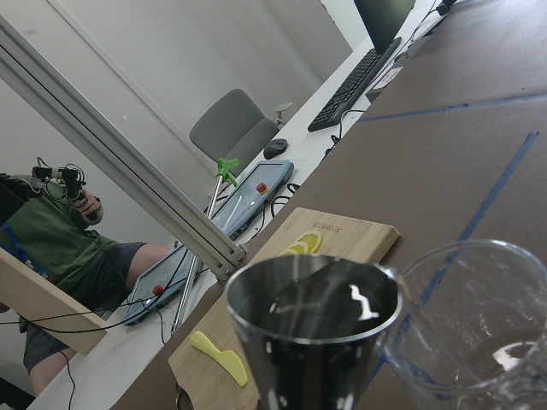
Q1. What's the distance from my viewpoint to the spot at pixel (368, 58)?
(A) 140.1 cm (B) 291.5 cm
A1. A

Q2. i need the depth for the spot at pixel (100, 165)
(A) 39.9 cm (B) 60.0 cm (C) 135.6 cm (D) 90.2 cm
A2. B

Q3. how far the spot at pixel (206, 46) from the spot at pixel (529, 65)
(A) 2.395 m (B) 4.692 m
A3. A

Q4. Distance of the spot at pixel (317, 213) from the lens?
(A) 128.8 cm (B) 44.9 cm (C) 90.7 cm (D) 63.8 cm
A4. D

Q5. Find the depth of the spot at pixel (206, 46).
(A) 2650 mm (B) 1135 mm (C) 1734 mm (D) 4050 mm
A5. A

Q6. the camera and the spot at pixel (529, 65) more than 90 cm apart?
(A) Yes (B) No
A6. B

